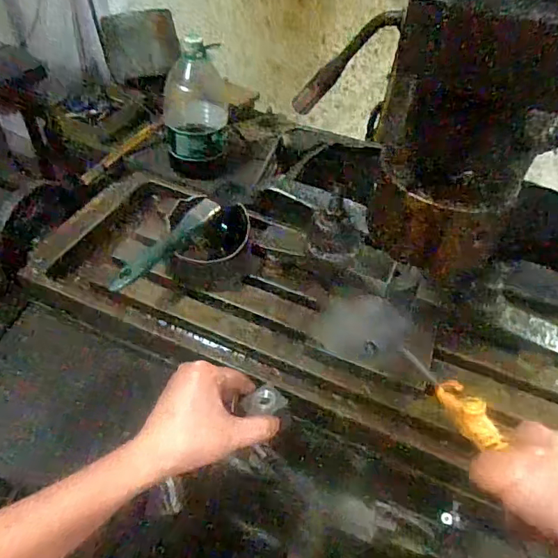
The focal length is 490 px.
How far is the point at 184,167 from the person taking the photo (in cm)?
137.6

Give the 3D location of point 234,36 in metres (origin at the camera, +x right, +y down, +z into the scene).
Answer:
(-0.153, -0.825, 1.665)

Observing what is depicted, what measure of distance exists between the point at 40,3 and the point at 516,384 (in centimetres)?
194.2

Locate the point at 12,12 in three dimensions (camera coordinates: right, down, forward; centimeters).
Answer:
(-97.2, -97.5, 178.7)

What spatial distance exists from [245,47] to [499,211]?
1297mm

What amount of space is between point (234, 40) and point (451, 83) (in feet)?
3.952

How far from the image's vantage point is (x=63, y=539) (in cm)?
34.0

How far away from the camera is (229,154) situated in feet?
4.719

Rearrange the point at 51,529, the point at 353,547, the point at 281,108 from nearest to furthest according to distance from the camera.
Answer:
the point at 51,529, the point at 353,547, the point at 281,108

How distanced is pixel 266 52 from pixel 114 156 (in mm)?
626

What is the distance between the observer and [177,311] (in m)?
0.546

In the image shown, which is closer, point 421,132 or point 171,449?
point 171,449

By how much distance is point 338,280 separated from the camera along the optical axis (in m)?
0.586

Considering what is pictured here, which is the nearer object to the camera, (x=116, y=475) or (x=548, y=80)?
(x=116, y=475)

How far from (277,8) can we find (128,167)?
693 mm

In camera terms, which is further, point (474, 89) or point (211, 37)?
point (211, 37)

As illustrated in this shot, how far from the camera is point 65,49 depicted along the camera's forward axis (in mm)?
1839

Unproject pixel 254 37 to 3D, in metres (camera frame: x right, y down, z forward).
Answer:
(-0.079, -0.800, 1.619)

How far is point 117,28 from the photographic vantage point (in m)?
1.517

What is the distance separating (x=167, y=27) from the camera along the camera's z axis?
5.261 ft

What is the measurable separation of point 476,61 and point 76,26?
167.2 centimetres

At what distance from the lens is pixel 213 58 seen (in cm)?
168.6

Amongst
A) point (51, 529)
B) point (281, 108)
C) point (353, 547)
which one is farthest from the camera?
point (281, 108)
